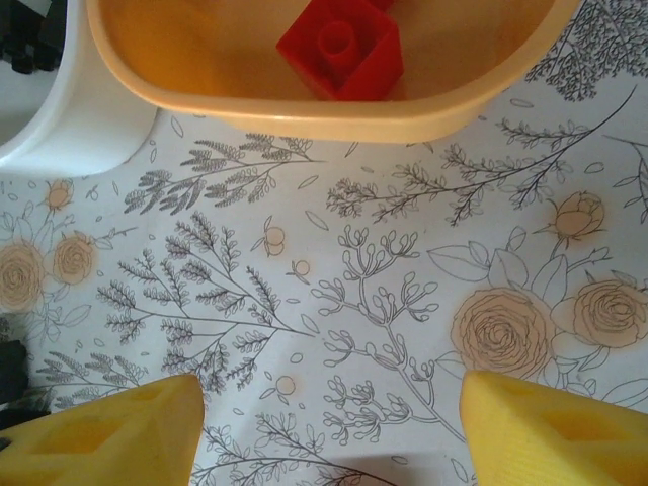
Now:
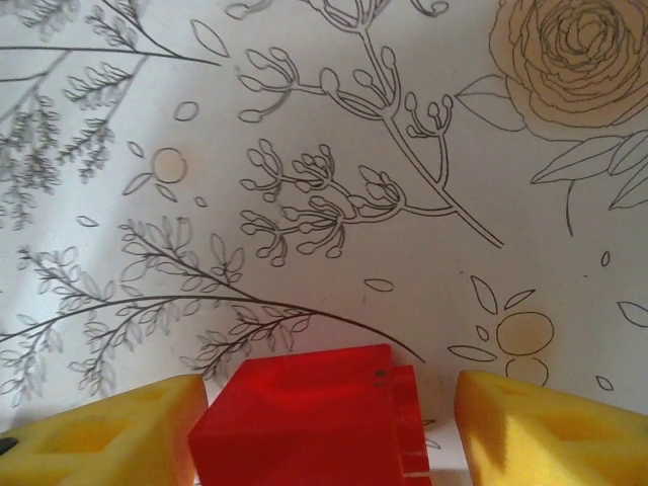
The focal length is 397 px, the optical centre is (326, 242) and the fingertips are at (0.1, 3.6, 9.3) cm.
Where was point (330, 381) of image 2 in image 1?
out of view
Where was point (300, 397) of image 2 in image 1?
out of view
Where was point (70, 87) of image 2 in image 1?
[236, 341]
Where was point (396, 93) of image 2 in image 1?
[405, 357]
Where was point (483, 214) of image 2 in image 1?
[454, 423]
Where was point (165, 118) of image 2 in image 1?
[285, 361]
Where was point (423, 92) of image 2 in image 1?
[419, 357]
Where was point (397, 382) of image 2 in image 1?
out of view
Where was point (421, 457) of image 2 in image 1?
out of view
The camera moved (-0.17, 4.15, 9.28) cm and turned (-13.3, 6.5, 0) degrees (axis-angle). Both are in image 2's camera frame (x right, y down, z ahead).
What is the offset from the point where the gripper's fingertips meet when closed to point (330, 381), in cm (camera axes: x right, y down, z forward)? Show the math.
Same point in image 1: out of view, so can't triangulate
Depth ≈ 8.4 cm
Right of the camera = (x - centre x) · depth / focal length = (330 - 326) · 8.4 / 397 = 0.1 cm
Down from the camera = (y - centre y) · depth / focal length = (381 - 242) · 8.4 / 397 = 2.9 cm
From the fingertips = (right, down, depth) - fingertips = (0.1, 2.9, 8.4) - (0.1, 3.6, 9.3) = (0.0, -0.7, -0.9) cm
Would the fingertips close on that exact spot? yes
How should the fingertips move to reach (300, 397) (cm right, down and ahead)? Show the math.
Same point in image 1: out of view, so can't triangulate
Depth ≈ 7.9 cm
Right of the camera = (x - centre x) · depth / focal length = (300 - 326) · 7.9 / 397 = -0.5 cm
Down from the camera = (y - centre y) · depth / focal length = (397 - 242) · 7.9 / 397 = 3.1 cm
From the fingertips = (right, down, depth) - fingertips = (-0.5, 3.1, 7.9) - (0.1, 3.6, 9.3) = (-0.6, -0.5, -1.4) cm
Would the fingertips close on that exact spot? maybe
